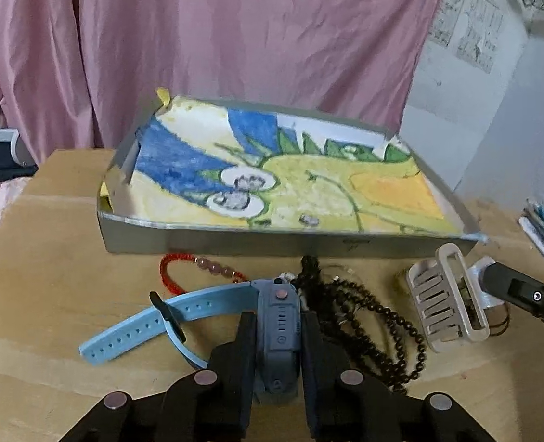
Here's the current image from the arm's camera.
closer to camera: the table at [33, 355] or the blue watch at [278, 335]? blue watch
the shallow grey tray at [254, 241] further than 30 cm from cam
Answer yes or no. No.
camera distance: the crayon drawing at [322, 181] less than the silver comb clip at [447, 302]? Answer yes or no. No.
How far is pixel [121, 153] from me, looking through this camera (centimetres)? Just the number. 23.7
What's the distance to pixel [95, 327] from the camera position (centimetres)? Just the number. 14.8
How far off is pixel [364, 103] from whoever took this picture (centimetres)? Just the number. 80.5
